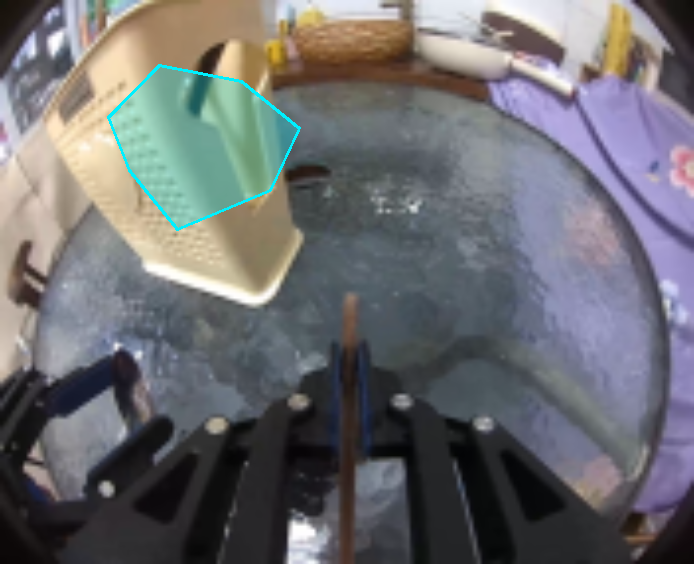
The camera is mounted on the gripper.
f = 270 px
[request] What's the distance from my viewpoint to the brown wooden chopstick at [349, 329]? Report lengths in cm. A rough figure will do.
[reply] 13 centimetres.
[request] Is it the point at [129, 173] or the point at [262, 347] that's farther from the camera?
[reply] The point at [262, 347].
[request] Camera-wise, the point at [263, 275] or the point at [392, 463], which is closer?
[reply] The point at [392, 463].
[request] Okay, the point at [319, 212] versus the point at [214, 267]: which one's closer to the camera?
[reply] The point at [214, 267].
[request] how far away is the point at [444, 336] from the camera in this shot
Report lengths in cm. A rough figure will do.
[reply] 13 centimetres.
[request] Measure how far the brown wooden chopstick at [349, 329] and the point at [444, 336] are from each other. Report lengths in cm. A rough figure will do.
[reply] 5 centimetres.
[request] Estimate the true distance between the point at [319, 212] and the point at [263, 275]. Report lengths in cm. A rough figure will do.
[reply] 7 centimetres.
